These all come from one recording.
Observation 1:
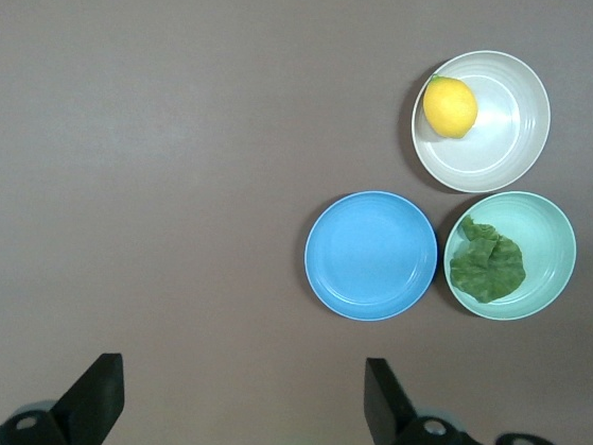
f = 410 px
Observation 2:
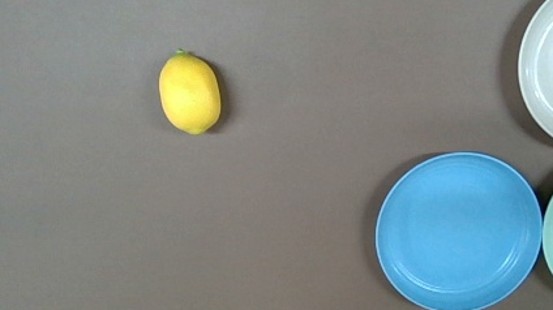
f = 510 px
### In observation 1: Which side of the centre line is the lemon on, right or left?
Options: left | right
right

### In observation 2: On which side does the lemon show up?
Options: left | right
left

